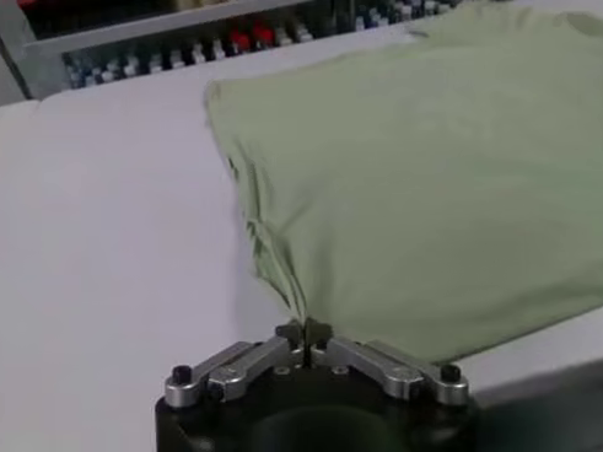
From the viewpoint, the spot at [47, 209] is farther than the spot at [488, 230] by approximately 7.3 centimetres.
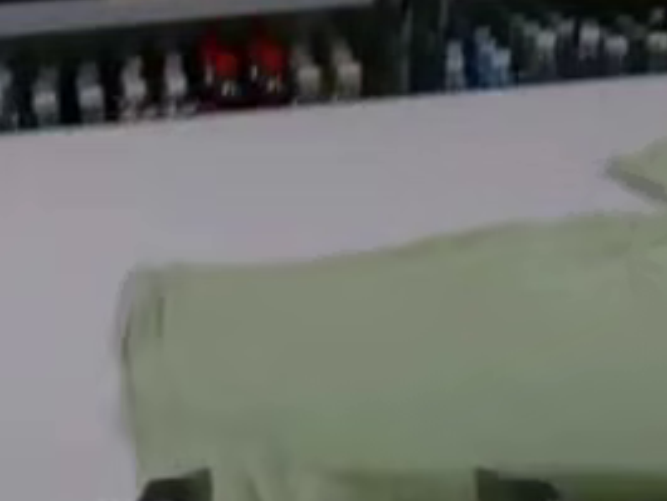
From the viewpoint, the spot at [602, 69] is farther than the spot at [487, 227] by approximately 99.4 centimetres.
